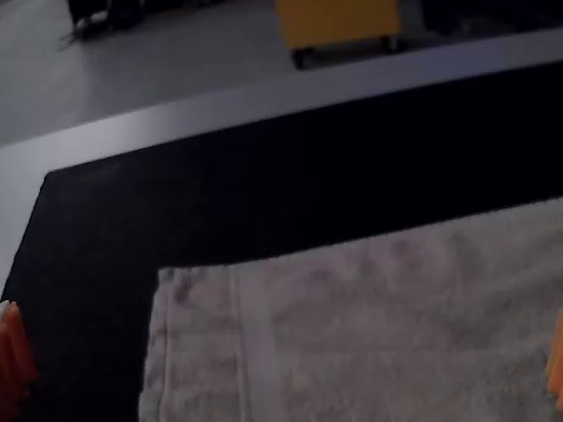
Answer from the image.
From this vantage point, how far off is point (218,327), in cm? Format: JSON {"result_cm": 49.0}
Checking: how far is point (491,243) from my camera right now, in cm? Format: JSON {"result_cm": 52.0}
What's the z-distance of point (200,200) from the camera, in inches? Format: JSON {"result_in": 27.6}
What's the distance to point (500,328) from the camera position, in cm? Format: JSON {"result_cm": 42.4}
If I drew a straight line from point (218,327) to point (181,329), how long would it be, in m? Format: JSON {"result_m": 0.028}
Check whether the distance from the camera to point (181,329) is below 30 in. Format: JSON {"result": true}
